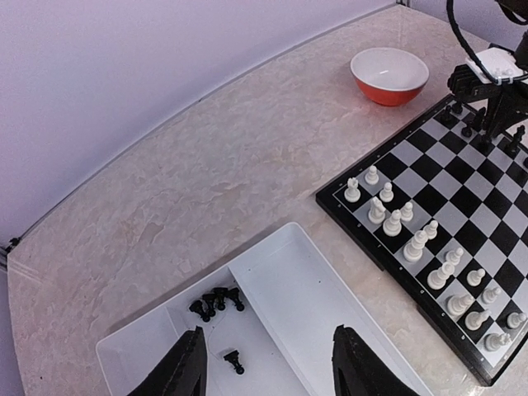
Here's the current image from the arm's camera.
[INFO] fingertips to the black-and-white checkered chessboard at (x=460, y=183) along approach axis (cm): 20
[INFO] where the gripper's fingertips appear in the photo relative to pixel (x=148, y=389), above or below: above
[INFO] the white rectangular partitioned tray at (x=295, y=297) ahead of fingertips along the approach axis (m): 0.15
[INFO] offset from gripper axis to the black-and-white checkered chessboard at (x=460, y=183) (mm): 228 right, 24 down
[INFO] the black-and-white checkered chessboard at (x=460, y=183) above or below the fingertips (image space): above
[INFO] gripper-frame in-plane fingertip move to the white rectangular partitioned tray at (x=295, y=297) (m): 0.03 right, 0.13 down
